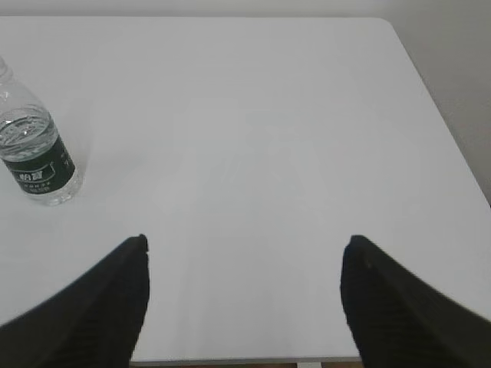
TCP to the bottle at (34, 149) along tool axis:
0.246 meters
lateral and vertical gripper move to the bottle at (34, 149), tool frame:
Left: 0.196 meters, down: 0.060 meters
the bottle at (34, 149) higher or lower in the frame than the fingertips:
Higher
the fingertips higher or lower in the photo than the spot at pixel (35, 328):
Higher
